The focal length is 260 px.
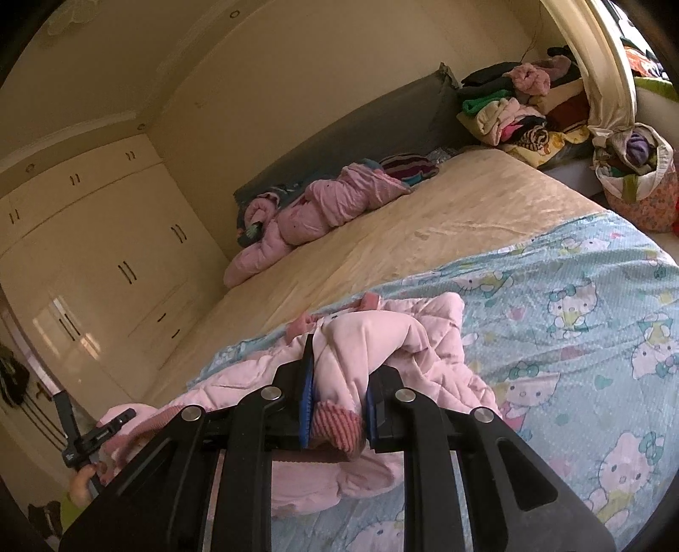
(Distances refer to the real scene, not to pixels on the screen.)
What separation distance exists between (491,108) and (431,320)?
139.8cm

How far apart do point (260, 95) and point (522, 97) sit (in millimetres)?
2072

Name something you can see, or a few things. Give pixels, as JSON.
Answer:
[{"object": "full cloth bag", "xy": [637, 173]}, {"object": "jacket", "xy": [429, 340]}]

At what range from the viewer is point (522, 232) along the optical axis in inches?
19.73

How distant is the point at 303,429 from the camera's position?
2.55 inches

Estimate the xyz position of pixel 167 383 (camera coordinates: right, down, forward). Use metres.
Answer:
(-0.806, 0.490, 0.974)

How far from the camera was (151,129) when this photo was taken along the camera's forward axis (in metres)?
2.214

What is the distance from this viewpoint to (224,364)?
0.771 meters

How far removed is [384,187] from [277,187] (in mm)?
950

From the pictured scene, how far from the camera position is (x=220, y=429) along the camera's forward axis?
6.1 centimetres

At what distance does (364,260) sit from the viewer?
2.851 feet

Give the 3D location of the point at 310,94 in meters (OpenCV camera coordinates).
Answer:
(-0.229, -1.548, 1.771)

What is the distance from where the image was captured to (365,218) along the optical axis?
130.8 cm

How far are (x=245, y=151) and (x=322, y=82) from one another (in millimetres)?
982

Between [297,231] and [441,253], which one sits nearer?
[441,253]

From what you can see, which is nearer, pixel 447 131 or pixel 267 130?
pixel 447 131

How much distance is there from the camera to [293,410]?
0.233 feet

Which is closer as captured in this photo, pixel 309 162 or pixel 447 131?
pixel 447 131
